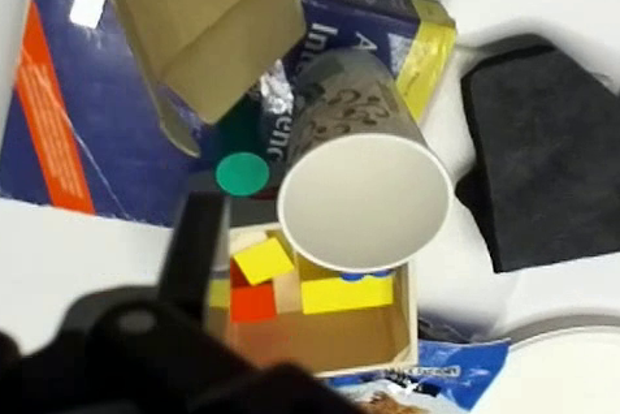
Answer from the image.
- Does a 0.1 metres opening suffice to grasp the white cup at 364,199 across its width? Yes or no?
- Yes.
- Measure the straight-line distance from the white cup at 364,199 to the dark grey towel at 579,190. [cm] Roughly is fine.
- About 20 centimetres.
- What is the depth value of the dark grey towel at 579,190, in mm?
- About 615 millimetres.
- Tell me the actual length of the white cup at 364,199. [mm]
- About 113 millimetres.
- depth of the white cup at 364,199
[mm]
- About 482 millimetres.
